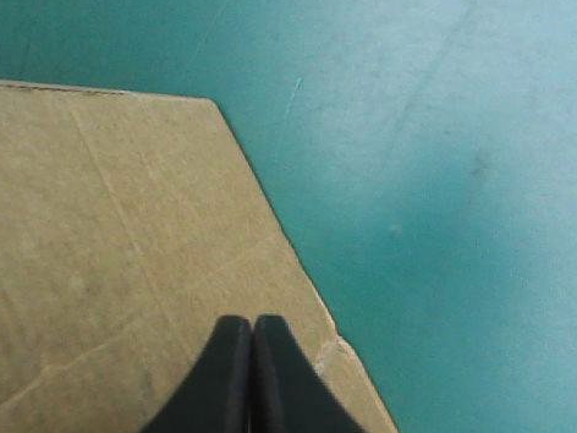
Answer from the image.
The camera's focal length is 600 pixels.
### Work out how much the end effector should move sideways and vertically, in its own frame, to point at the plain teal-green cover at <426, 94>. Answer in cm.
You'd move 6.4 centimetres to the right and 3.2 centimetres up.

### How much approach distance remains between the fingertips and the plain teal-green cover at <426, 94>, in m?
Around 0.115 metres to go.

